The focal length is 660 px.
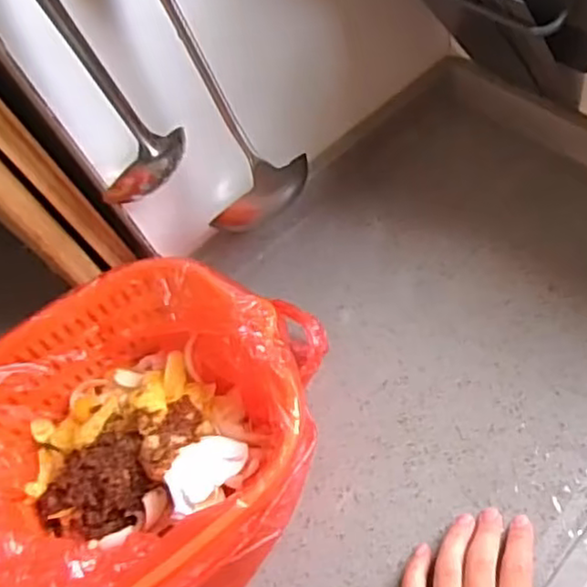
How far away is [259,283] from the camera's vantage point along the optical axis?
0.624m

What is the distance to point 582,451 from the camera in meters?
0.458

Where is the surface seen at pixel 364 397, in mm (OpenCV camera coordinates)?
(60, 82, 527)

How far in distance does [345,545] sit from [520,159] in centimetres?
38.1

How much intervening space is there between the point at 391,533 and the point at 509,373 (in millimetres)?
151

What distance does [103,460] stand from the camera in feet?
1.668

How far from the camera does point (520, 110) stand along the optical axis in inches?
24.18

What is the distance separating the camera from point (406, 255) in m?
0.599

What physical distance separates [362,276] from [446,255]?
7.8cm

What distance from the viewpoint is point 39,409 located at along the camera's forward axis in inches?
22.46

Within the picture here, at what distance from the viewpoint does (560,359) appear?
0.498 metres

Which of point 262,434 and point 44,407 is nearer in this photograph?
point 262,434

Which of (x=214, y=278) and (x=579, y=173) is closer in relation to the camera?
(x=214, y=278)

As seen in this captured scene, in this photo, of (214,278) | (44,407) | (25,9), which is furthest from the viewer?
(44,407)

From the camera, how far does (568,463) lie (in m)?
0.456

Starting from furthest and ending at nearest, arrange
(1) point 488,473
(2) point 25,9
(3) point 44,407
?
(3) point 44,407
(1) point 488,473
(2) point 25,9

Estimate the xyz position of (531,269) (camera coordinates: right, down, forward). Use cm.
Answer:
(20.8, -2.1, 54.5)

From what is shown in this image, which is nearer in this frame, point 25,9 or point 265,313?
point 25,9

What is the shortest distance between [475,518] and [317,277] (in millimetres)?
259

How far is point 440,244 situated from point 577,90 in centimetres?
19.3

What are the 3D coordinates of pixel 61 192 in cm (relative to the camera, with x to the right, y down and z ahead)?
(-15.8, -7.3, 52.6)

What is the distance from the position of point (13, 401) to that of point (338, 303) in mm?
256

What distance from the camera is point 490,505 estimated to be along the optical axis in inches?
17.81
